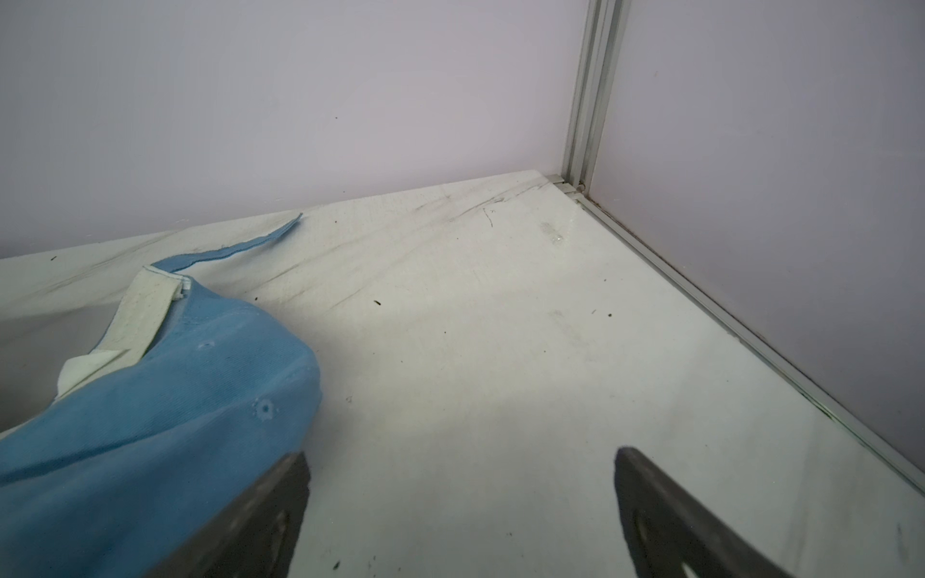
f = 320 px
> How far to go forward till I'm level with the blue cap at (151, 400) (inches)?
About 1.6 in, forward only.
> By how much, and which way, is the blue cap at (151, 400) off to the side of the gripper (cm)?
13.4 cm left or so.
